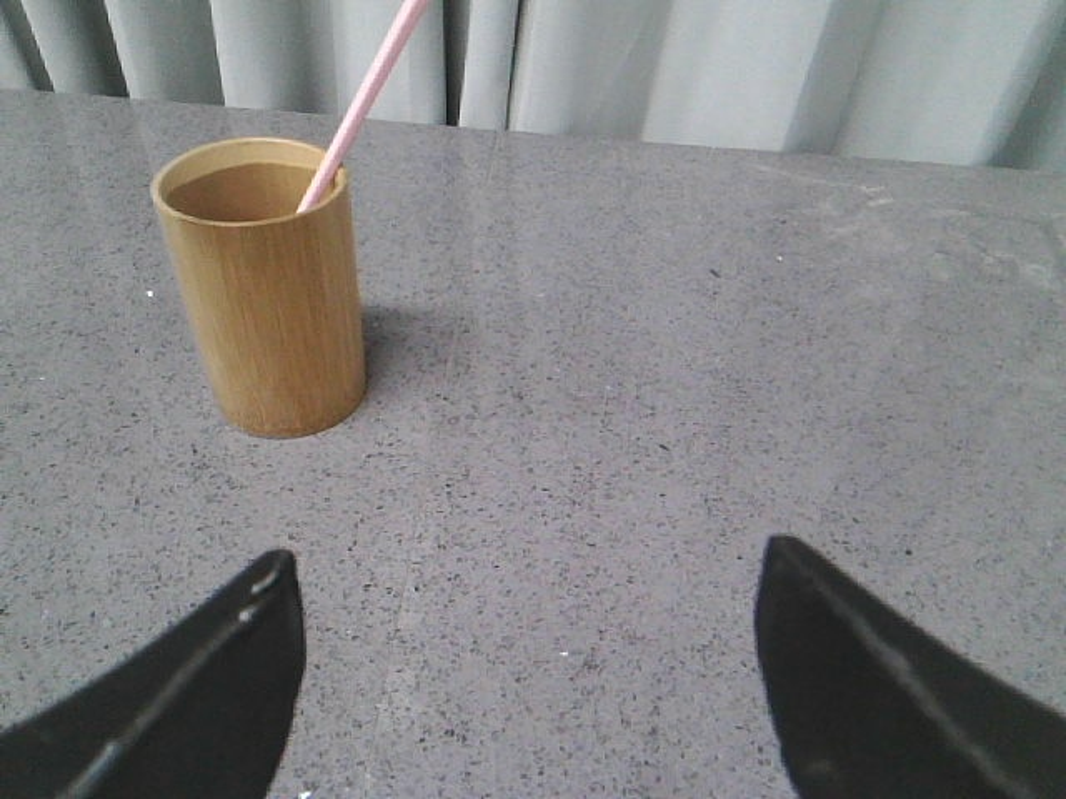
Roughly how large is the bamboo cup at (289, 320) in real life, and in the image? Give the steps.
Physical span: about 14.5 cm
Opposite edges: (236, 140), (321, 429)
Span in pixels = sqrt((321 - 236)^2 + (429 - 140)^2) = 301 px
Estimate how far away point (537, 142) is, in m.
0.682
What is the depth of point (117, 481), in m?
0.395
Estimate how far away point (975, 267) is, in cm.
57.8
